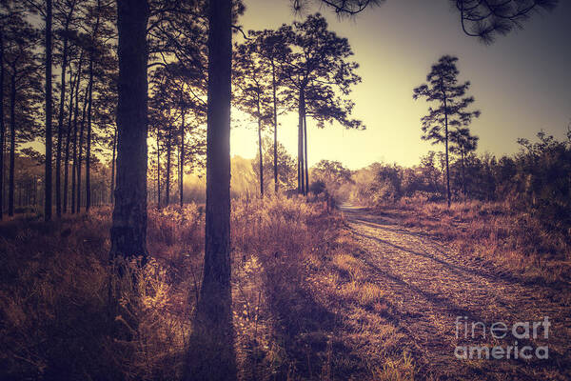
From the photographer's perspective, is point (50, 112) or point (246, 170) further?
point (246, 170)

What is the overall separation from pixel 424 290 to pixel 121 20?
27.5 ft

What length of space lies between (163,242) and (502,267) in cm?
952

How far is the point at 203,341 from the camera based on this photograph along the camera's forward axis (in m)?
2.50

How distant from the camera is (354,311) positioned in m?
3.85

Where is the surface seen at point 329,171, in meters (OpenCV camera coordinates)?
(8.78, -3.68, 43.00)

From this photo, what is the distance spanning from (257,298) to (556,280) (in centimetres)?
660

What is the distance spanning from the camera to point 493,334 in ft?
10.5

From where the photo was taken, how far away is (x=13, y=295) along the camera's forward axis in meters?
3.29

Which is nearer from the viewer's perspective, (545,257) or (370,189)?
(545,257)

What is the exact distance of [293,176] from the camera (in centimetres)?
3297

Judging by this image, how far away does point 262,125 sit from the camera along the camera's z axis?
1839 cm

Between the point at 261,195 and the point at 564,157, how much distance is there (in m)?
19.4

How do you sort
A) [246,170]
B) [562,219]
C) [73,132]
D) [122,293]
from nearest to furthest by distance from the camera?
1. [122,293]
2. [562,219]
3. [73,132]
4. [246,170]

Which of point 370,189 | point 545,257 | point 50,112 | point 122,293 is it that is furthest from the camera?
point 370,189

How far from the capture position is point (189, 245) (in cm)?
606

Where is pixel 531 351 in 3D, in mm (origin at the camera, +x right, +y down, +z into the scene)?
(3230, 2118, 2846)

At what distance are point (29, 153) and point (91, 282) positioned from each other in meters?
26.5

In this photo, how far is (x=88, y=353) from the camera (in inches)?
89.1

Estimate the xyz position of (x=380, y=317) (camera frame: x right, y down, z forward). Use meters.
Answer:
(1.61, 2.17, 3.70)

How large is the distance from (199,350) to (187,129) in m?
16.8

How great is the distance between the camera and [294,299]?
4020 millimetres
